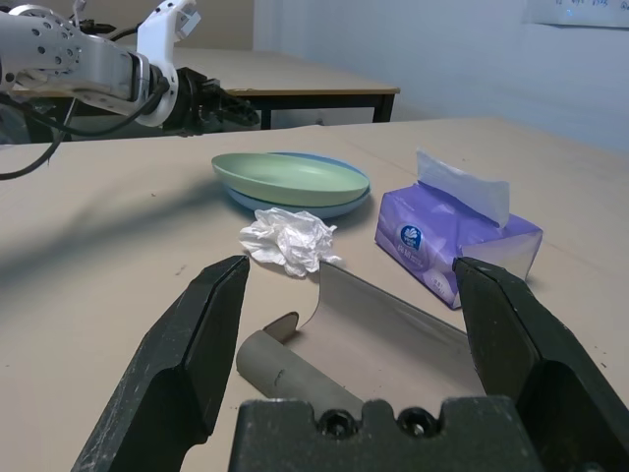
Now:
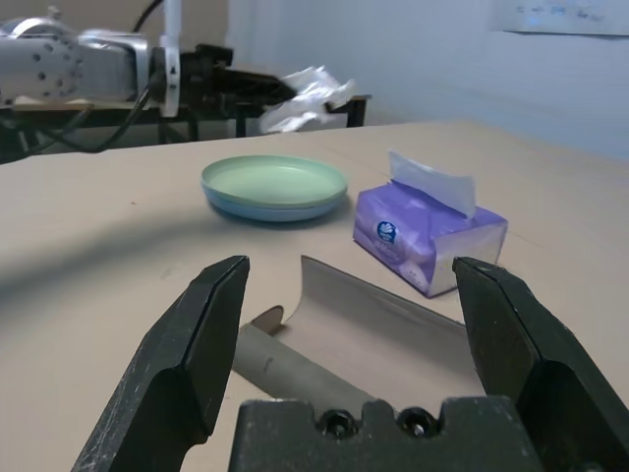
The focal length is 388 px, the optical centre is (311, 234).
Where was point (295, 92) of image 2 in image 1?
moved
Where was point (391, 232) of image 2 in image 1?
[416, 237]
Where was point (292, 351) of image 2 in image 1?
[305, 364]
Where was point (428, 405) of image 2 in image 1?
hidden
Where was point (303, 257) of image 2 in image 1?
[320, 261]
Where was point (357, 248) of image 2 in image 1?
[379, 251]
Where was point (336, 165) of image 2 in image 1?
[359, 162]
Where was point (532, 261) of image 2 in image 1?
[565, 273]
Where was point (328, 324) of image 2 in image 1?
[345, 333]
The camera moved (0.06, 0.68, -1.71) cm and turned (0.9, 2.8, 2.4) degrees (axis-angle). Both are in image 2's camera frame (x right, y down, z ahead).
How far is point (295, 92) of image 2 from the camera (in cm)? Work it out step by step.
Match in image 1: it moved, so can't triangulate
Depth ≈ 38.9 cm
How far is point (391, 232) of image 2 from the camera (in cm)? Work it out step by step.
Match in image 1: (416, 237)
Lens distortion: small
With the camera's turn undone = (416, 237) rotated by (-0.9, -2.8, -2.4) degrees = (396, 239)
Disparity in y = 239 − 232 = 7 px, too small to triangulate
Depth ≈ 36.4 cm
